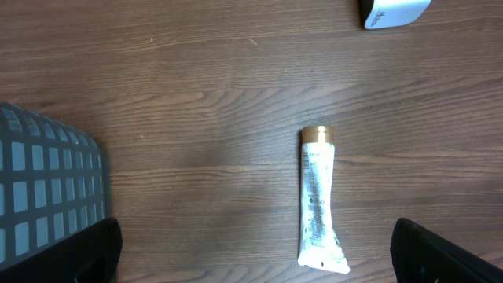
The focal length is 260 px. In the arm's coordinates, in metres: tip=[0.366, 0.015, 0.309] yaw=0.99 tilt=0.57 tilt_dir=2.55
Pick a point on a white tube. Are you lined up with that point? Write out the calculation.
White tube: pixel (320, 250)
Where the gripper would land: (250, 185)
Offset right in the image ≈ 0.101 m
Offset up in the image ≈ -0.088 m
Image right, in the arm's axes = (cos(yaw), sin(yaw)) = (cos(0.99), sin(0.99)) = (0.549, 0.836)
Image up, in the arm's axes = (-sin(yaw), cos(yaw)) = (-0.836, 0.549)
Move = offset right × image right + offset up × image up = 0.101 × (0.549, 0.836) + (-0.088) × (-0.836, 0.549) = (0.129, 0.036) m
New position = tip + move = (0.366, 0.015) + (0.129, 0.036) = (0.495, 0.051) m
Length of the move = √(0.129² + 0.036²) = 0.134 m
Lined up (within 0.02 m)? 0.134 ≥ 0.02, so no
